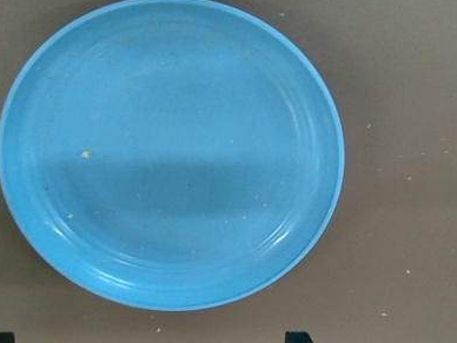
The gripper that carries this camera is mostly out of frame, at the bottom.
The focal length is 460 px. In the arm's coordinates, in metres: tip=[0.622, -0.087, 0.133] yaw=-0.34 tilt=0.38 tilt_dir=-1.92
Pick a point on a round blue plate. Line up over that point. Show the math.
Round blue plate: at (172, 140)
Where the gripper would land: (163, 171)
Offset right in the picture ≈ 0.007 m
Offset up in the picture ≈ 0.020 m
Picture right, in the arm's axes = (cos(yaw), sin(yaw)) = (cos(-0.34), sin(-0.34)) = (0.943, -0.333)
Picture up, in the arm's axes = (-sin(yaw), cos(yaw)) = (0.333, 0.943)
Move = offset right × picture right + offset up × picture up = 0.007 × (0.943, -0.333) + 0.020 × (0.333, 0.943) = (0.013, 0.017) m
Goal = tip + move = (0.622, -0.087) + (0.013, 0.017) = (0.635, -0.070) m
Length of the move = √(0.013² + 0.017²) = 0.021 m
Lined up already (within 0.02 m)? 0.021 ≥ 0.02, so no
